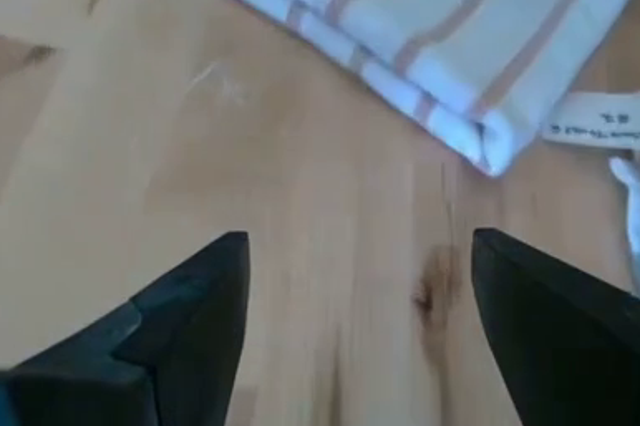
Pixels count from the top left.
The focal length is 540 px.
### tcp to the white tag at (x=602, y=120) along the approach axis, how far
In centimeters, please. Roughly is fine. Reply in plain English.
For the fingertips to be even with the white tag at (x=602, y=120), the arm must advance 12 centimeters.

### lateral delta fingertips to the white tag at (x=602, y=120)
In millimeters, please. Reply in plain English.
The side-to-side move that centers the gripper on the white tag at (x=602, y=120) is 108 millimeters to the right.

